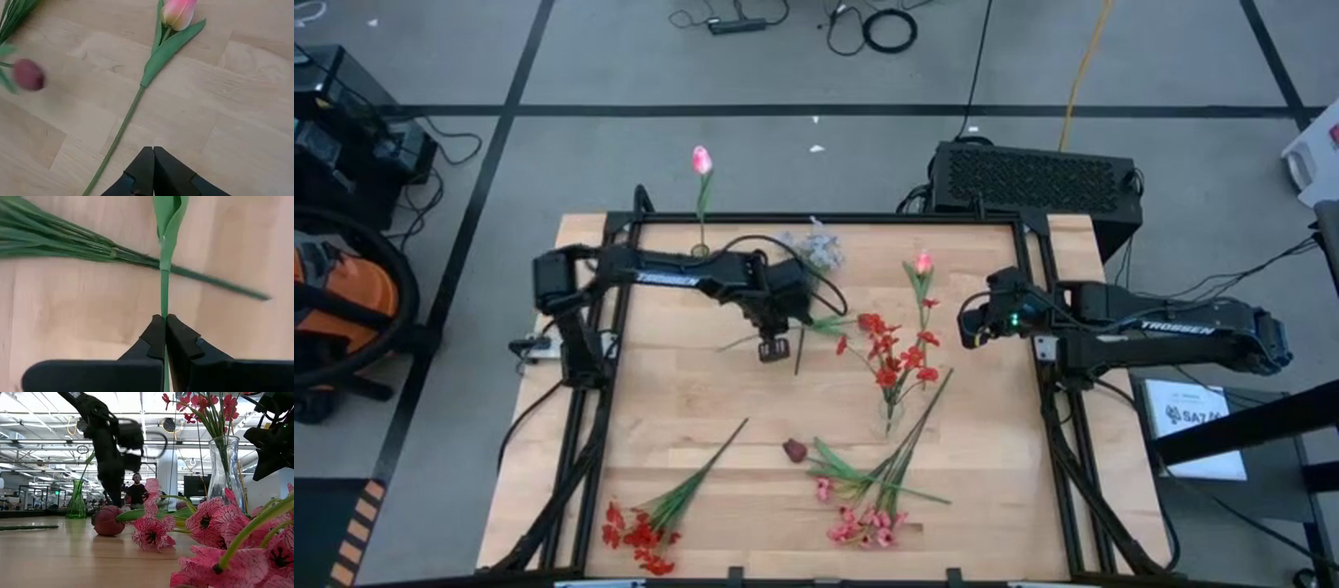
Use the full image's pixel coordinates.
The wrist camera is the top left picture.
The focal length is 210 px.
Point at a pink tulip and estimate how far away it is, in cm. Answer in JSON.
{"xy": [178, 12], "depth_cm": 21.7}
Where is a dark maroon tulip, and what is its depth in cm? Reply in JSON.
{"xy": [28, 74], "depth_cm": 23.7}
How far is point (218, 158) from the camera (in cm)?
20.4
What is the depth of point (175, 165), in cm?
8.2
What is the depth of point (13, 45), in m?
0.321
